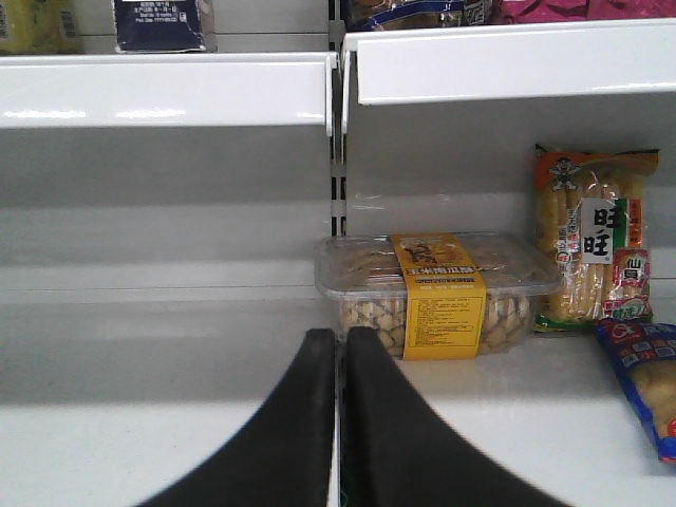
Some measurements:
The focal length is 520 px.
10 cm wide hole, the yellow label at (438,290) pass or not yes
